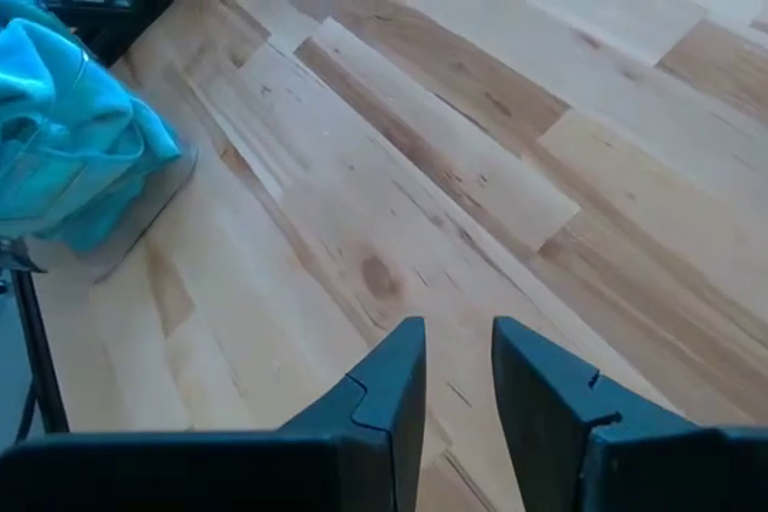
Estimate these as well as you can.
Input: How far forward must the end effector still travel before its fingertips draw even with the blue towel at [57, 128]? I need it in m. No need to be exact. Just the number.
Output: 0.21
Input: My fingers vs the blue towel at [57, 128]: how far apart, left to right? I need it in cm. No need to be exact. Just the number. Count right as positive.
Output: -25
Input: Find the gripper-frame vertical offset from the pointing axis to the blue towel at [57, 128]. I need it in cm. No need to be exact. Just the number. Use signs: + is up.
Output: 3
